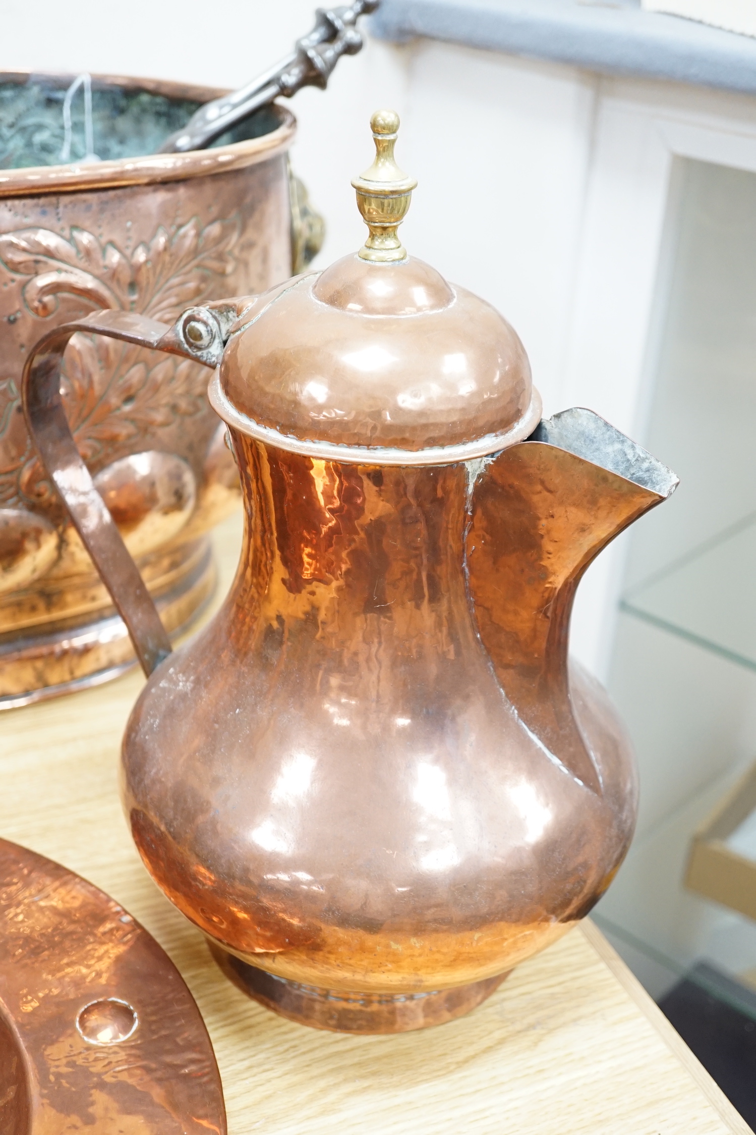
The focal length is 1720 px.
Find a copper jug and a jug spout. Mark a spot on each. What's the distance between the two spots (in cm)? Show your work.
Copper jug: at (378, 643), depth ≈ 59.6 cm
Jug spout: at (551, 561), depth ≈ 59.1 cm
Gap in the image plane ≈ 6.6 cm
Depth gap = 59.6 - 59.1 = 0.5 cm
Distance = √(gap in the image plane² + depth gap²) = √(6.6² + 0.5²) = 6.6 cm
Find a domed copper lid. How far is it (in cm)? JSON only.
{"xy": [376, 353], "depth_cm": 56.1}
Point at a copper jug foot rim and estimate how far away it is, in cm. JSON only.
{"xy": [354, 1004], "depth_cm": 64.8}
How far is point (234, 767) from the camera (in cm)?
60.6
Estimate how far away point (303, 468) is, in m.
0.571
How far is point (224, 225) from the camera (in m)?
0.764
